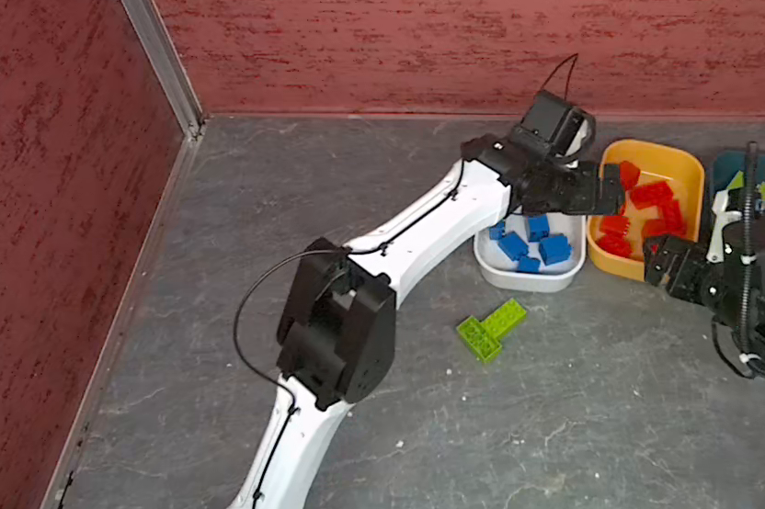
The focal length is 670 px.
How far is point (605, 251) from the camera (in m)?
0.98
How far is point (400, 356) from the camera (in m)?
0.94
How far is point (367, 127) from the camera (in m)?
1.24
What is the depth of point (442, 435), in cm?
87.0
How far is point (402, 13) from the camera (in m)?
1.09
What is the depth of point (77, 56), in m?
0.93
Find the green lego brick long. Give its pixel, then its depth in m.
(504, 320), 0.963 m
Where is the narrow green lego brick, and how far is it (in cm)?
(478, 338), 94.6 cm
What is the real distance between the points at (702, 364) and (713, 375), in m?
0.02
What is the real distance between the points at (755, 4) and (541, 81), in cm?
37.4
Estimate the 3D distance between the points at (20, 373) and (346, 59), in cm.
65.7
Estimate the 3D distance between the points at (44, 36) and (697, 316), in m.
0.98
